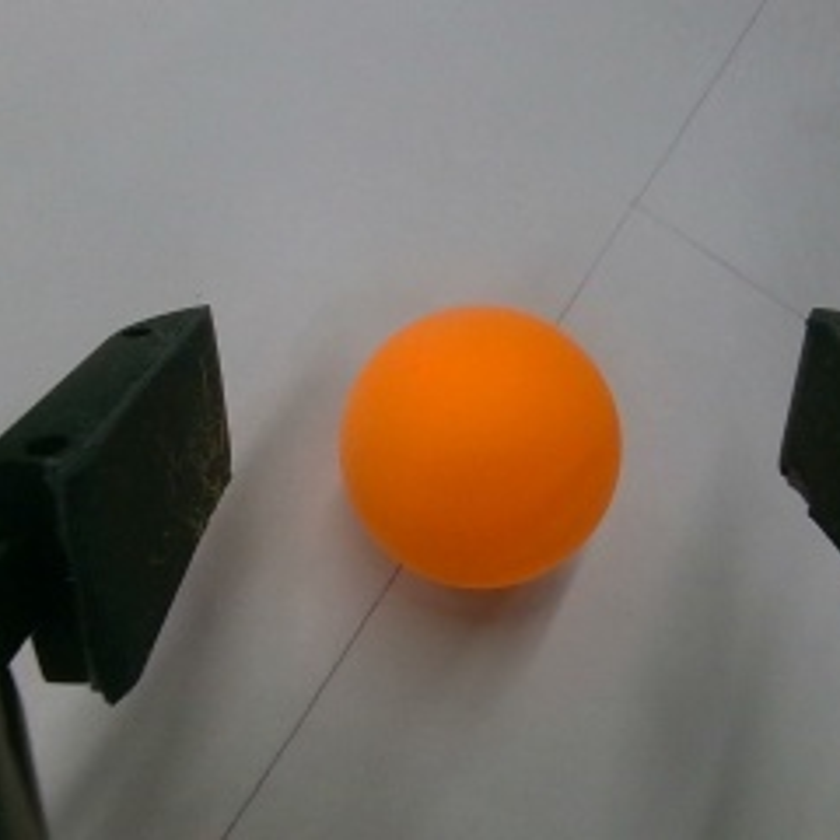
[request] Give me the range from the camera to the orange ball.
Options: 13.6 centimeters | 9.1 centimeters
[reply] 9.1 centimeters
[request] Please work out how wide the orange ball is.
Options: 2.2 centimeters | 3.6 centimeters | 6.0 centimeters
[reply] 3.6 centimeters
